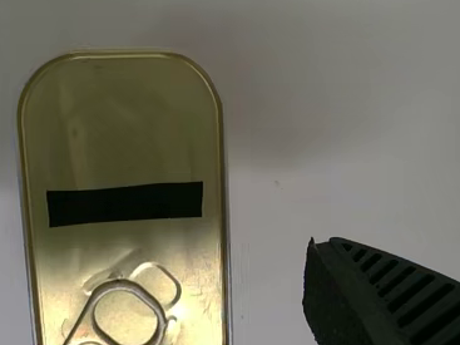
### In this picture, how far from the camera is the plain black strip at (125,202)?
Maybe 13.8 cm.

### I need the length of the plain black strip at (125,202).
4.3 cm end to end.

